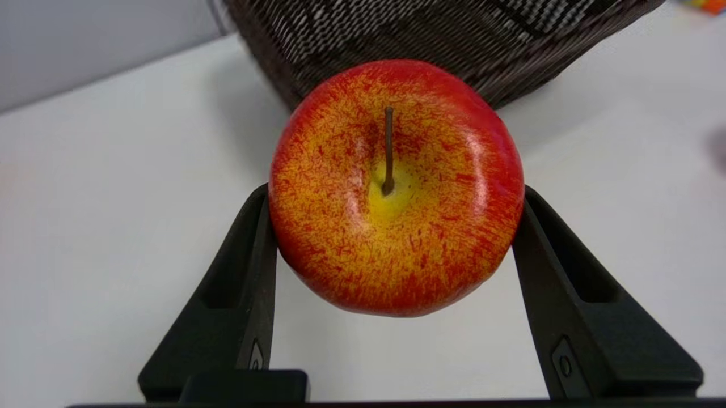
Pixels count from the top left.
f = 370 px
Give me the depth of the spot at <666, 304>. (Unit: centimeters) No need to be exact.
about 24 centimeters
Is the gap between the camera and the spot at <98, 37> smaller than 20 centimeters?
no
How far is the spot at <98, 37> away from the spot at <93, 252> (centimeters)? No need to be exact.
about 23 centimeters
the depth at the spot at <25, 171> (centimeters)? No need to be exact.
about 33 centimeters
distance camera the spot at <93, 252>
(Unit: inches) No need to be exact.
about 11 inches
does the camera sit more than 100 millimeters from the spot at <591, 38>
yes
